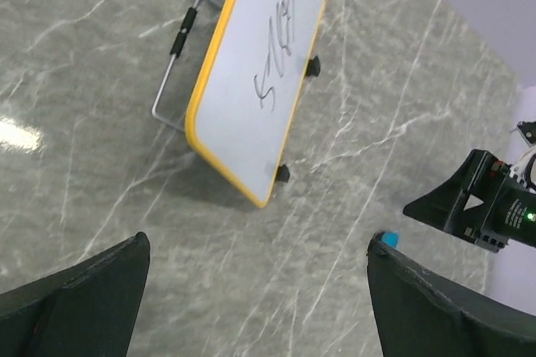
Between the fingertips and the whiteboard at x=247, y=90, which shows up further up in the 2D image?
the whiteboard at x=247, y=90
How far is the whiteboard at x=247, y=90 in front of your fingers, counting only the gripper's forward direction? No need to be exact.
8 in
